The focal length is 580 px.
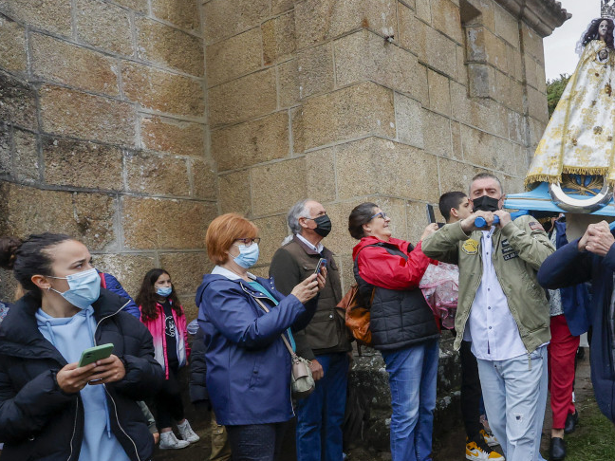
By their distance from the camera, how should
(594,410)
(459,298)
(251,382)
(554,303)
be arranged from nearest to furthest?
(251,382)
(459,298)
(554,303)
(594,410)

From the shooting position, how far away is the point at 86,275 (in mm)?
2173

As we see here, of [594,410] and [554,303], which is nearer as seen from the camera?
[554,303]

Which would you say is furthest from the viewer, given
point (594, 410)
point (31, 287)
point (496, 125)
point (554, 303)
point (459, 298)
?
point (496, 125)

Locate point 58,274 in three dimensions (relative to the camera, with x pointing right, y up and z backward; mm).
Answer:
(-930, -165, -2164)

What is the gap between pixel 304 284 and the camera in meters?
2.76

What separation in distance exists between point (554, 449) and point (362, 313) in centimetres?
155

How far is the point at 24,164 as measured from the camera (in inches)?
169

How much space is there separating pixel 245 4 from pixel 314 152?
1758mm

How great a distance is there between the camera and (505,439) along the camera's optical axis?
10.2ft

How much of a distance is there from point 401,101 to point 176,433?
3.41 m

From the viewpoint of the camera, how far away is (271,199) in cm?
546

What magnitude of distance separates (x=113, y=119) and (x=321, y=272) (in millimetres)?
2926

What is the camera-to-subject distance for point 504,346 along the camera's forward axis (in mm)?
3039

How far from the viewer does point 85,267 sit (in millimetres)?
2230

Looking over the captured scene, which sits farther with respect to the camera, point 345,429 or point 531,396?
point 345,429

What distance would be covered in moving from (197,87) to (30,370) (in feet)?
13.7

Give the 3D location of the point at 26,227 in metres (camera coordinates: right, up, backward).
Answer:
(-2.06, 0.02, -4.24)

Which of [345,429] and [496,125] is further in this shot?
[496,125]

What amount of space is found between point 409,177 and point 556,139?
1214 millimetres

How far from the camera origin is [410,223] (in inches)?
199

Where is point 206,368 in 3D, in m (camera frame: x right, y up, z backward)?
(-0.52, -0.71, -3.03)

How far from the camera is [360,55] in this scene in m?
4.76
